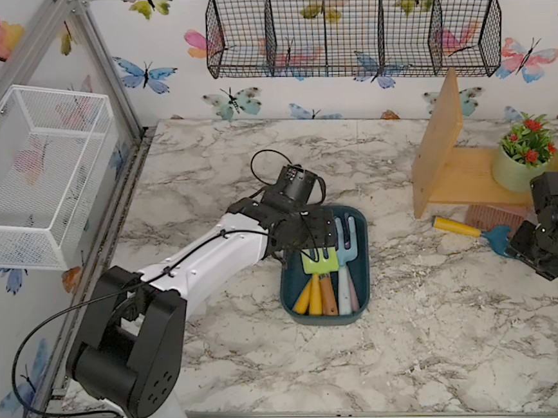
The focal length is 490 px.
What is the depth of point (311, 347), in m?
0.887
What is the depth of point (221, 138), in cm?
121.2
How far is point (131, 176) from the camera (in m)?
1.186
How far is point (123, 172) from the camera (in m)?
1.215
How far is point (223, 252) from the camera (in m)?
0.566
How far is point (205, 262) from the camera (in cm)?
54.1
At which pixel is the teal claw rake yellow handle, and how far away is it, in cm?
(315, 285), 92.1 cm
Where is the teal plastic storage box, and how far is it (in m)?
(293, 277), 0.958 m
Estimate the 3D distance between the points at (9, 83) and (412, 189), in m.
0.788
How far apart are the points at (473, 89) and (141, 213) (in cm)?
83.5
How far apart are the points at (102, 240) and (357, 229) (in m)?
0.576
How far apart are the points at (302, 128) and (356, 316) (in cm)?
53.1
